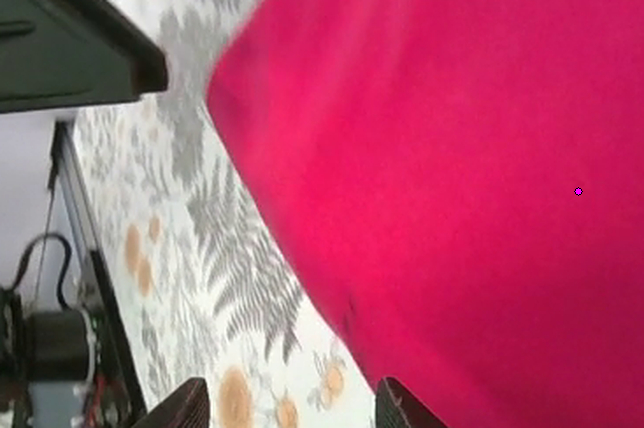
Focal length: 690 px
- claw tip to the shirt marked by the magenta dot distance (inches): 3.0
